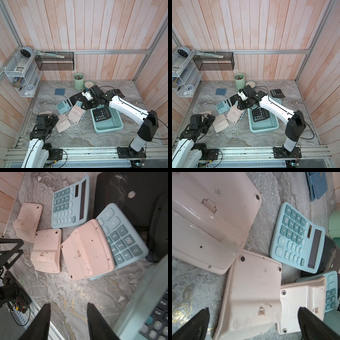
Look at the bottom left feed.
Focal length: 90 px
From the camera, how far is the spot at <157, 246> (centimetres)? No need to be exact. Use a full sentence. Along the camera's viewing axis, the spot at <157, 246> is 21 cm out.
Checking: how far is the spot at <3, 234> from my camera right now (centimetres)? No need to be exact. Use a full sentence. The spot at <3, 234> has a depth from the camera of 44 cm.
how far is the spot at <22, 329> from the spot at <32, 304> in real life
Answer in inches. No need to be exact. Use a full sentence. Measured in 3D, the distance from the spot at <32, 304> to the spot at <22, 329> is 5 in.
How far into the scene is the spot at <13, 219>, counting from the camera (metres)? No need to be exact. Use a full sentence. In this image, the depth of the spot at <13, 219> is roughly 0.40 m.
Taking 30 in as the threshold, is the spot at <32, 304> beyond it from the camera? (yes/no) no
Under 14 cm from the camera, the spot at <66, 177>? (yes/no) no
